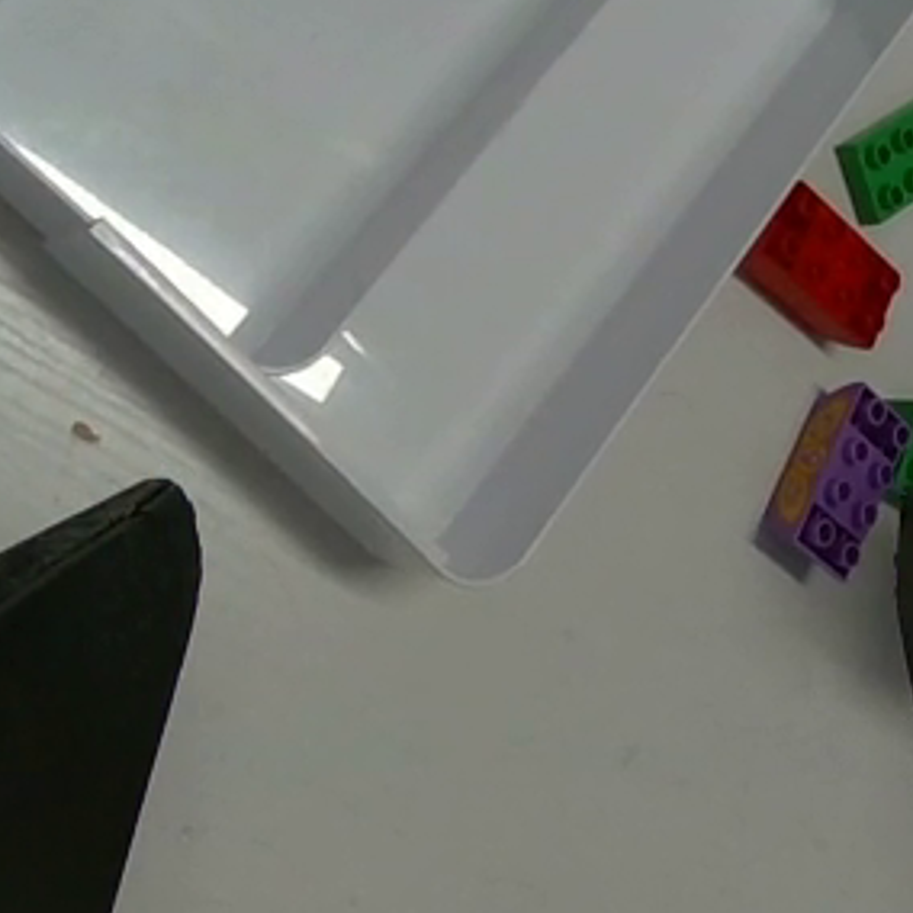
The side of the image the purple lego at (850, 448) must move toward to reach the white tray at (400, 24) is the left.
the on-screen vertical direction for getting the white tray at (400, 24) to the purple lego at (850, 448) is down
